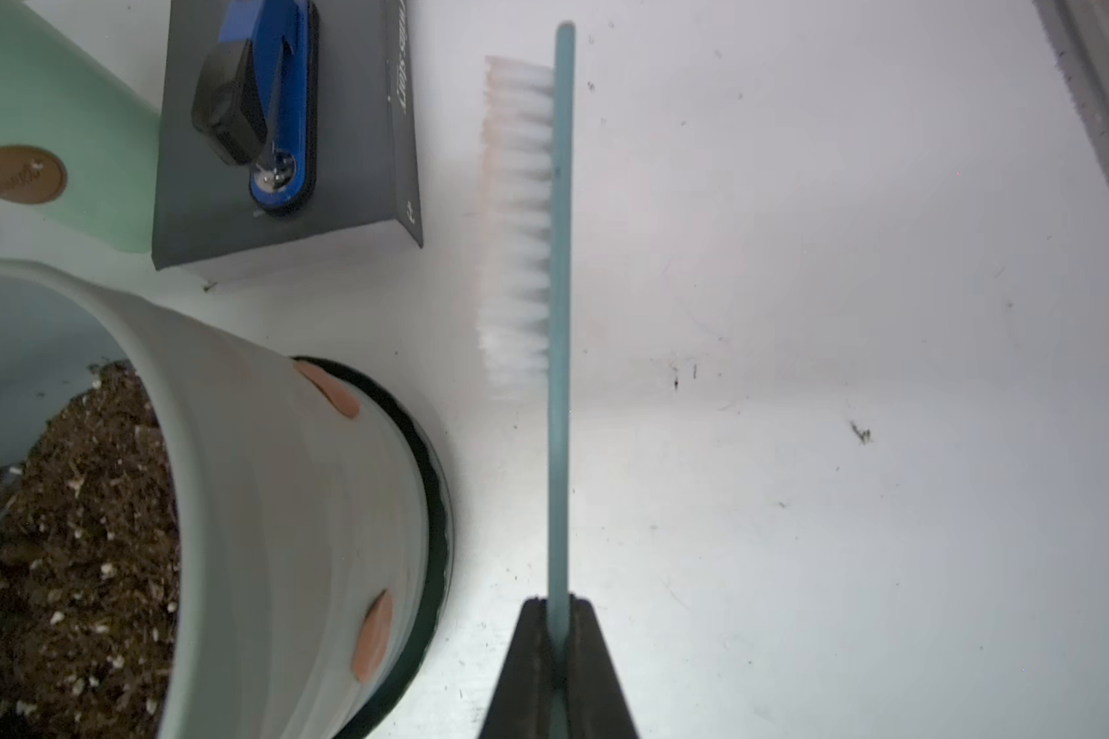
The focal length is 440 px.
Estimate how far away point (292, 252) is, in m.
0.32
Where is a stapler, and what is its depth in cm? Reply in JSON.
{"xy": [259, 72], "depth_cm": 26.3}
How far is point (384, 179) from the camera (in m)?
0.29
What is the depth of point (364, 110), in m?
0.30
